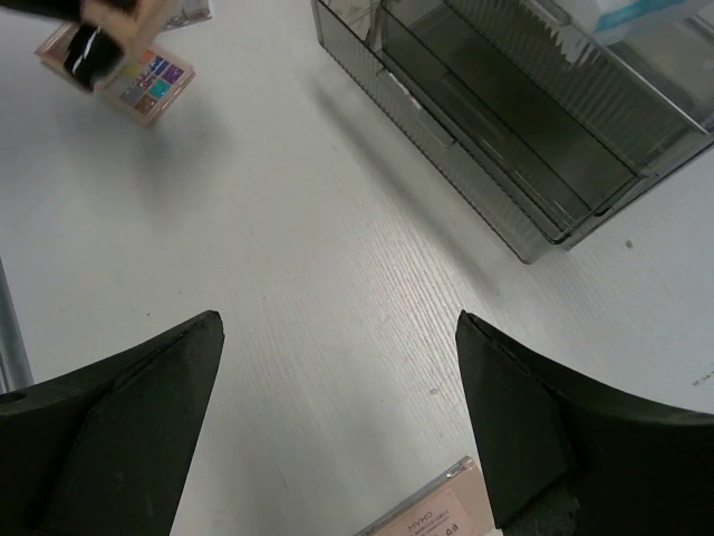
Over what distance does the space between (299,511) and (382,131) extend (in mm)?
315

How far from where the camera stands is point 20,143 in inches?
15.99

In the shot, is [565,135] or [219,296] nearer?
[565,135]

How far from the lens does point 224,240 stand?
37.0cm

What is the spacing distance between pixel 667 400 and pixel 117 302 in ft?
1.44

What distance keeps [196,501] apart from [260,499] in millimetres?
48

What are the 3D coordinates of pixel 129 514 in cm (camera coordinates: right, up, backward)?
(-4.7, -5.0, -8.9)

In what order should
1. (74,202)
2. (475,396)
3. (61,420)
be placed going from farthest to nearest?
(74,202), (475,396), (61,420)

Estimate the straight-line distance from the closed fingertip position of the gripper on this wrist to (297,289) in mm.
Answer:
211

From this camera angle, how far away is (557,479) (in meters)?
0.08

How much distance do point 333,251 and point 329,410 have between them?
126 millimetres

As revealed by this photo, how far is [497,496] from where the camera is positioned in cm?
10.8

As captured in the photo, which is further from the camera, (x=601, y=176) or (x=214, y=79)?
(x=214, y=79)

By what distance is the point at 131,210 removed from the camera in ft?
1.25

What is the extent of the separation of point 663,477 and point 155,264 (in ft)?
1.25

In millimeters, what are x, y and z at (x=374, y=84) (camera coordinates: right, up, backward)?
(12, 136, -311)

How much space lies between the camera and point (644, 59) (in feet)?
0.74

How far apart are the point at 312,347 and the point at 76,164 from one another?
0.28 m

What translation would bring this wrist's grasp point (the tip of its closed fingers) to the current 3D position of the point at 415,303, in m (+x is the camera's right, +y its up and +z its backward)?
(0.053, -0.006, -0.199)

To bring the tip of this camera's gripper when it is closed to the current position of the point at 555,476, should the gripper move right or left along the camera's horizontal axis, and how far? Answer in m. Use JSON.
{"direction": "right", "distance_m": 0.042}

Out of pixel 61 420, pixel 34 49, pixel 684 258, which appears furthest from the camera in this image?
pixel 34 49

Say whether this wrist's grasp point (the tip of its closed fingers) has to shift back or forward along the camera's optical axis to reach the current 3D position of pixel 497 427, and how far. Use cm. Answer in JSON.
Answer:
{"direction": "back", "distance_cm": 4.1}

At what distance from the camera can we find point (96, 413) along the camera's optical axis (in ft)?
0.25

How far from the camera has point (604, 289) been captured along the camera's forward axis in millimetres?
342

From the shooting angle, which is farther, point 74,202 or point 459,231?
point 74,202

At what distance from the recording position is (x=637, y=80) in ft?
0.74

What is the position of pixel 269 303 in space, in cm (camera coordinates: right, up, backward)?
(-7.1, -2.3, -35.5)
